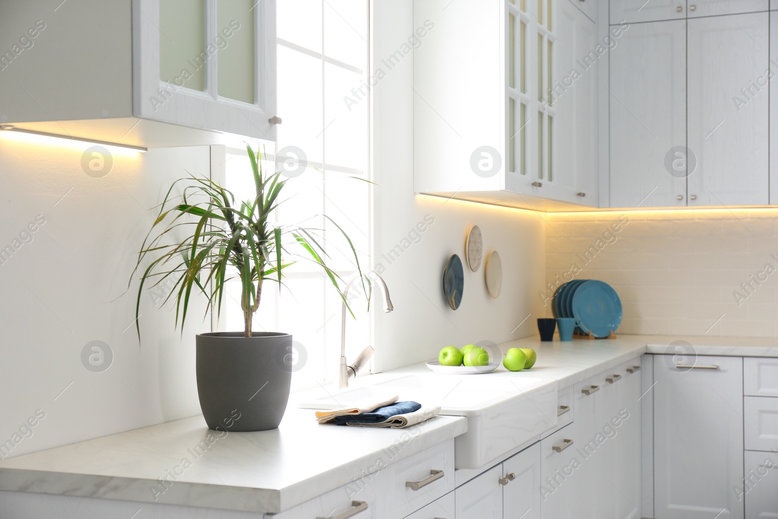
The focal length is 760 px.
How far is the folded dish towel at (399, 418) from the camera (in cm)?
175.7
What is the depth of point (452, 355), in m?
2.812
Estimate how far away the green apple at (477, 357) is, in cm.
275.8
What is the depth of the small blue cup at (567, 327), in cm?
393.6
